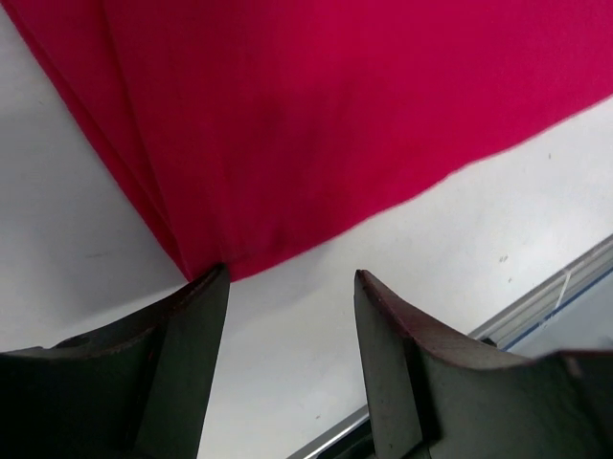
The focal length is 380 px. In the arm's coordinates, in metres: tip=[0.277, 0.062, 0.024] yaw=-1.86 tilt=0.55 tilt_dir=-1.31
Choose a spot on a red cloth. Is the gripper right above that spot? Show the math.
Red cloth: at (316, 115)
Spot straight below the gripper: (276, 256)
Error right in the image ≈ 0.017 m
Error up in the image ≈ 0.058 m
Image right, in the arm's axes = (cos(yaw), sin(yaw)) = (cos(-1.86), sin(-1.86)) = (-0.285, -0.958)
Image up, in the arm's axes = (-sin(yaw), cos(yaw)) = (0.958, -0.285)
Move = error right × image right + error up × image up = 0.017 × (-0.285, -0.958) + 0.058 × (0.958, -0.285) = (0.051, -0.033) m
Target = tip + move = (0.277, 0.062) + (0.051, -0.033) = (0.328, 0.029) m
Distance to move = √(0.051² + (-0.033)²) = 0.061 m
Lined up (within 0.02 m)? 0.061 ≥ 0.02, so no
